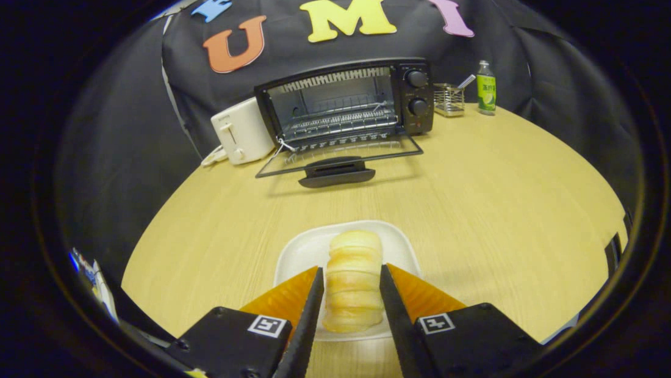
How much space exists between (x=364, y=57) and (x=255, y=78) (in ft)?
1.388

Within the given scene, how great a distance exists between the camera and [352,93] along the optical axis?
46.6cm

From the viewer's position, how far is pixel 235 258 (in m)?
0.208

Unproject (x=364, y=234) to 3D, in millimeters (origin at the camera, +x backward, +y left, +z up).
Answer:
(-158, -23, -43)

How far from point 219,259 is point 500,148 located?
0.506 metres

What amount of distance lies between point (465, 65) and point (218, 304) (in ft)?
3.416

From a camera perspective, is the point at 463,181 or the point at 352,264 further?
the point at 463,181

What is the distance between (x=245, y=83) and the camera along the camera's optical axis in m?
0.637

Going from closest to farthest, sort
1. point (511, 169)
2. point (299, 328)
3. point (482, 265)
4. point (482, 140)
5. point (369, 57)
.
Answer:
point (299, 328), point (482, 265), point (511, 169), point (482, 140), point (369, 57)

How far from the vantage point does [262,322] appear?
0.063 metres

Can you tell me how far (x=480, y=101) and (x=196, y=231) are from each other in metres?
0.767

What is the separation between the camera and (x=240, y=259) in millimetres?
204

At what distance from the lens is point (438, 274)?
0.450 ft

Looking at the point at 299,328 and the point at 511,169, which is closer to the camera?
the point at 299,328

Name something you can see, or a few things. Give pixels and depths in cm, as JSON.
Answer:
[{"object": "bread", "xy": [355, 279], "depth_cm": 12.3}]

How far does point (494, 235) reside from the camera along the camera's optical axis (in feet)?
0.486

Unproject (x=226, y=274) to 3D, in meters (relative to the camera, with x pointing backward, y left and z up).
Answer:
(-0.187, 0.129, -0.111)

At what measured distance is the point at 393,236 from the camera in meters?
0.185
